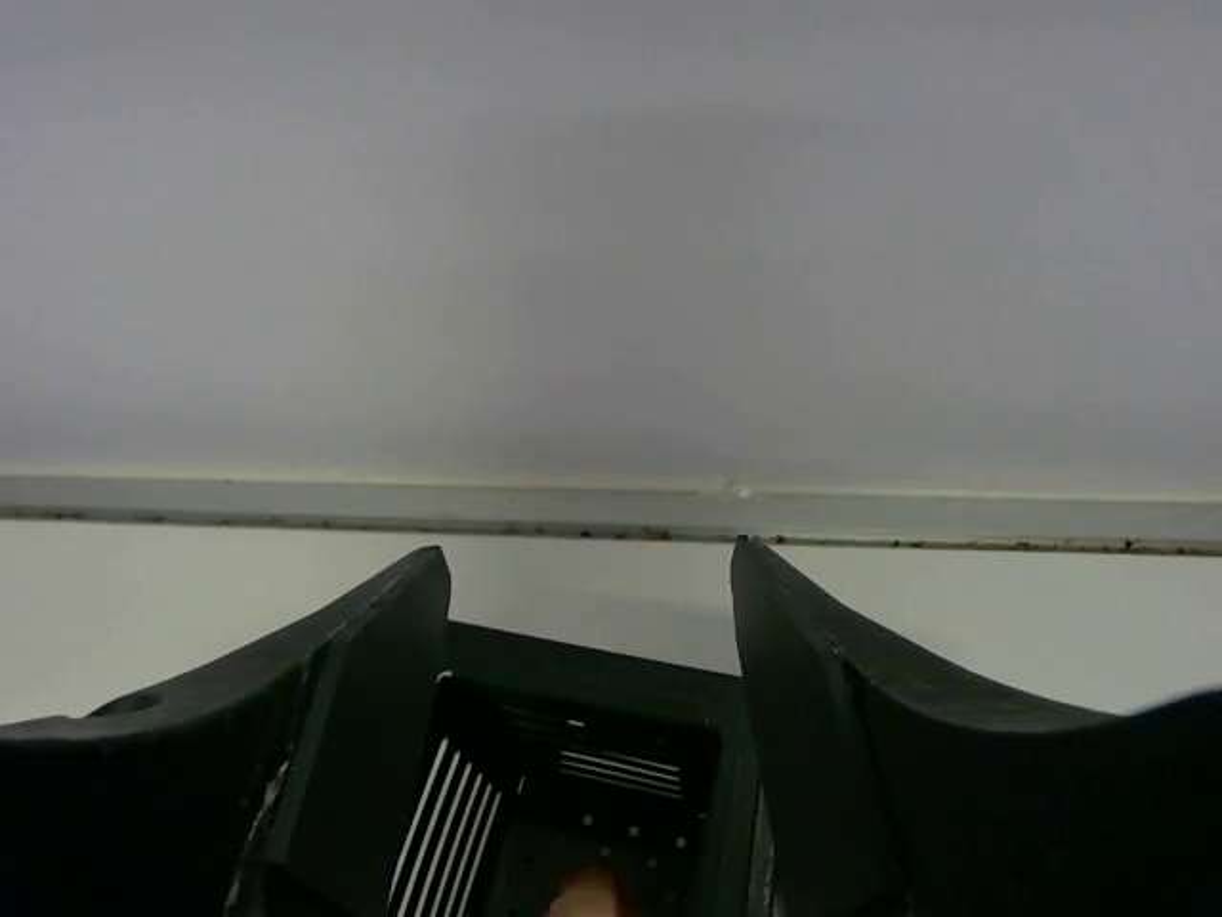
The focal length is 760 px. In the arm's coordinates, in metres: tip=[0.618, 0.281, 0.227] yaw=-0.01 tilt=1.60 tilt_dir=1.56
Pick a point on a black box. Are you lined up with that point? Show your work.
Black box: at (571, 765)
Going straight down, the gripper lands at: (621, 691)
Offset right in the picture ≈ -0.022 m
Offset up in the picture ≈ 0.003 m
Picture right, in the arm's axes = (cos(yaw), sin(yaw)) = (cos(-0.01), sin(-0.01)) = (1.000, -0.010)
Picture up, in the arm's axes = (-sin(yaw), cos(yaw)) = (0.010, 1.000)
Move = offset right · picture right + offset up · picture up = -0.022 · (1.000, -0.010) + 0.003 · (0.010, 1.000) = (-0.022, 0.003) m
Goal = tip + move = (0.618, 0.281) + (-0.022, 0.003) = (0.596, 0.284) m
Distance to move = √((-0.022)² + 0.003²) = 0.022 m
Lined up (within 0.02 m)? 0.022 ≥ 0.02, so no
